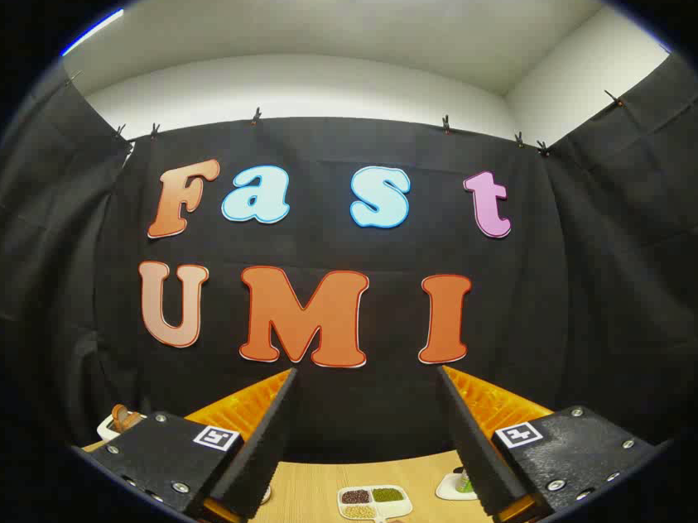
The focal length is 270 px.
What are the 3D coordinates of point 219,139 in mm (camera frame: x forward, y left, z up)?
(879, 522, 544)

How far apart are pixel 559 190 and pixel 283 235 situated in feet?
3.73

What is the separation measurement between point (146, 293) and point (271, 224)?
1.723ft

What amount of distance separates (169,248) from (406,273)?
77.3 cm

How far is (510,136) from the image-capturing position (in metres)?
1.44

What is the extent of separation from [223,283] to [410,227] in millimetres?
585

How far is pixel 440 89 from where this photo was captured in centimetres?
146.3

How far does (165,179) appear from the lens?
833mm

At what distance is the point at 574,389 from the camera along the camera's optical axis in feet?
2.02

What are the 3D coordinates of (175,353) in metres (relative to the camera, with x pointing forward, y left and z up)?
(0.687, 0.559, -0.334)

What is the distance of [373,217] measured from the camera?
0.79 meters

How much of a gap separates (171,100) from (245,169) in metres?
1.12

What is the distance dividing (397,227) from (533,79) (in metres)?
2.02

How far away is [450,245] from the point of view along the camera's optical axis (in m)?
0.78

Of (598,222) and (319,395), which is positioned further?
(598,222)

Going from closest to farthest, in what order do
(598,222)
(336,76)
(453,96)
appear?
(598,222)
(336,76)
(453,96)

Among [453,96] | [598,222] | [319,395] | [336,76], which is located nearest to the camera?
[319,395]

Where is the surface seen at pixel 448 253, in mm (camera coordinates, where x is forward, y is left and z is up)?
(775, -297, 27)

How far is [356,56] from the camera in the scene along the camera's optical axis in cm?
148.9

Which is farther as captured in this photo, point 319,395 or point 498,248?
point 498,248

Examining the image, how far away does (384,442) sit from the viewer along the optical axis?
2.077 ft

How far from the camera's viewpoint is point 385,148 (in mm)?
864

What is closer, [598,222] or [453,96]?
[598,222]
